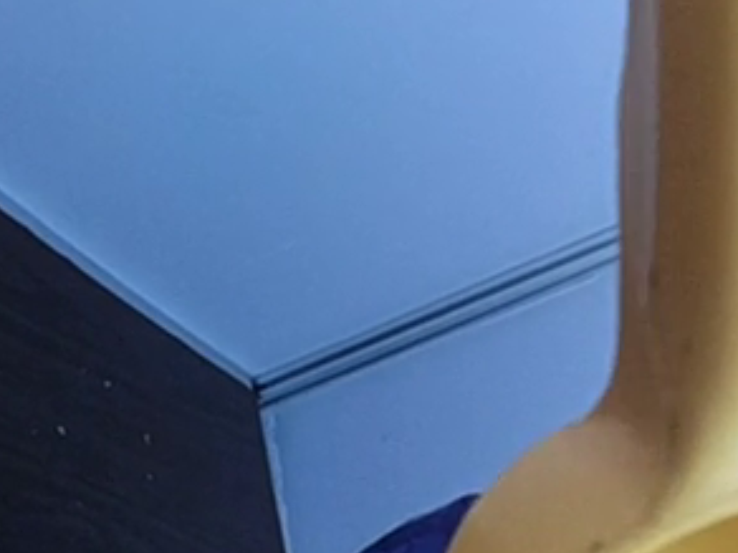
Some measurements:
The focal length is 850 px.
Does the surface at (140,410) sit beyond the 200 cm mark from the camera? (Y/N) N.
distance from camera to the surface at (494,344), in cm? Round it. 91 cm.
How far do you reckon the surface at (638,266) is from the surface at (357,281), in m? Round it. 0.81 m.
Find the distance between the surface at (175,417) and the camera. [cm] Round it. 75 cm.
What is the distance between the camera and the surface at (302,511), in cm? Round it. 90 cm.
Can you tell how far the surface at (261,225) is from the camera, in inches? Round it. 30 in.
